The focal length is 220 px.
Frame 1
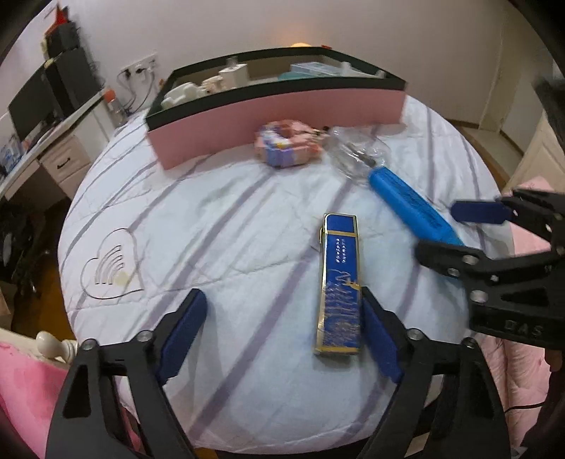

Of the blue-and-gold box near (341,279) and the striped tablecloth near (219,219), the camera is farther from the striped tablecloth.
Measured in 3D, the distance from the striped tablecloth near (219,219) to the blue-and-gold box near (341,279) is 0.087 metres.
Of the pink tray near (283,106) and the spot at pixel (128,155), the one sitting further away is the spot at pixel (128,155).
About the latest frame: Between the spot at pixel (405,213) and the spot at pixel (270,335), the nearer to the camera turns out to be the spot at pixel (270,335).
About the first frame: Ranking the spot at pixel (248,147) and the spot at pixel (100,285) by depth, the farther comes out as the spot at pixel (248,147).
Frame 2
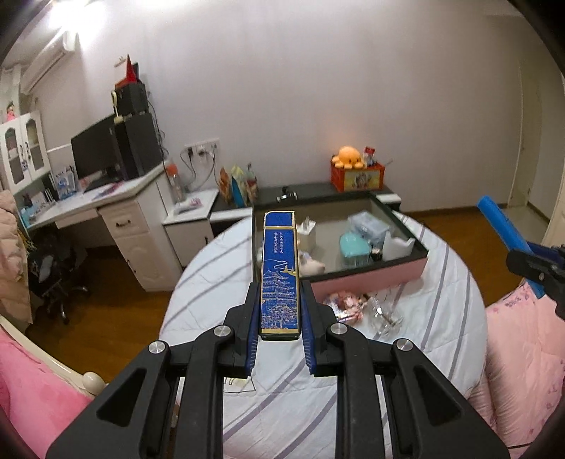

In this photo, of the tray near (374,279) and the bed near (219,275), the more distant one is the bed.
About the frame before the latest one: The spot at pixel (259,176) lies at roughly 0.166 metres from the camera.
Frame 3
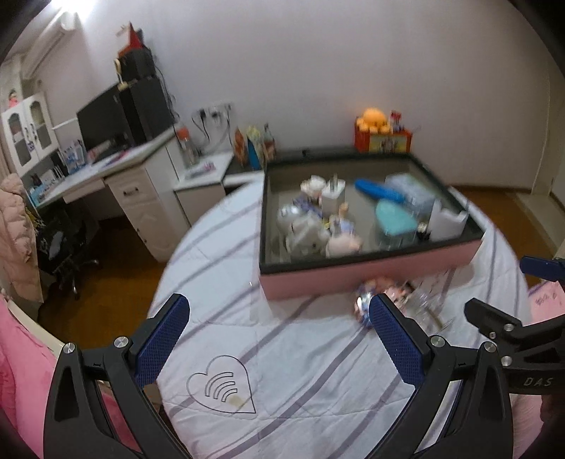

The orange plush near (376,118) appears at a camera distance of 0.993 metres.
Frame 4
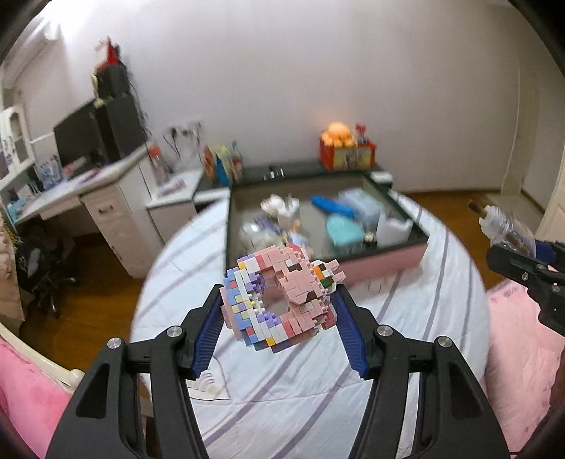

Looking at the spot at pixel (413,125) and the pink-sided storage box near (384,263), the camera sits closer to the pink-sided storage box near (384,263).
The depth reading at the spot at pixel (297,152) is 1.388 metres.
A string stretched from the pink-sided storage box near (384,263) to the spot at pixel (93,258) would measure 2.126 metres.
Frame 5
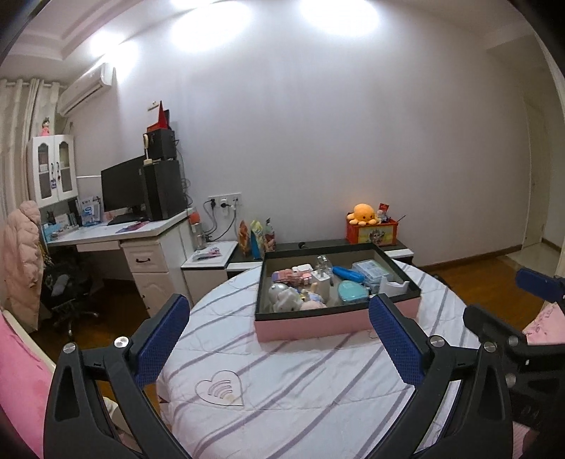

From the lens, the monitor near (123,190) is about 1.340 metres away.
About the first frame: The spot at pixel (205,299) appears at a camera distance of 0.109 metres.
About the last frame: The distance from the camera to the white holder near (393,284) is 0.341 metres.
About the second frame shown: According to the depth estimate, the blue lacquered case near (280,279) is 0.111 metres from the camera.
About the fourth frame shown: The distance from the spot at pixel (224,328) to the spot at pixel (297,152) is 1.336 metres.
